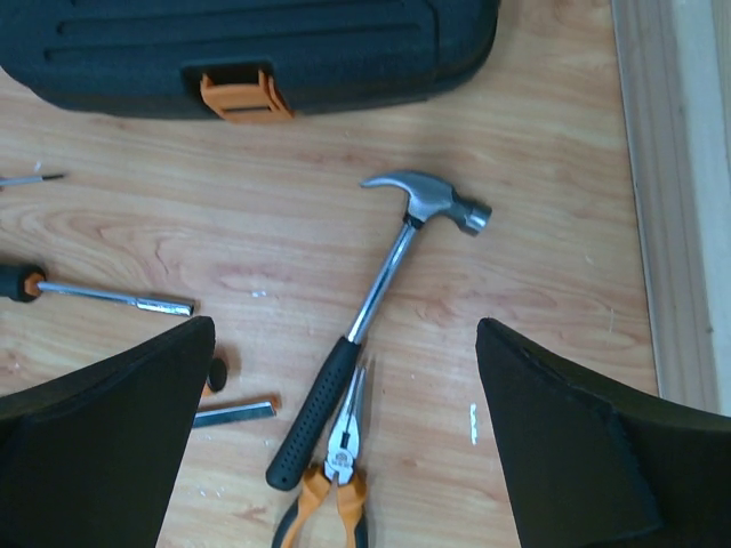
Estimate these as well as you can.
Question: Does going left move the gripper away from the hammer at (432, 196)?
Answer: Yes.

Question: If the robot picked up the hammer at (432, 196), which way would it have to carry it in the image to reach the pliers at (338, 470), down or up?
Answer: Down.

Question: Will moving the gripper forward by 0.2 m overshoot the hammer at (432, 196) at the fingertips?
Answer: Yes.

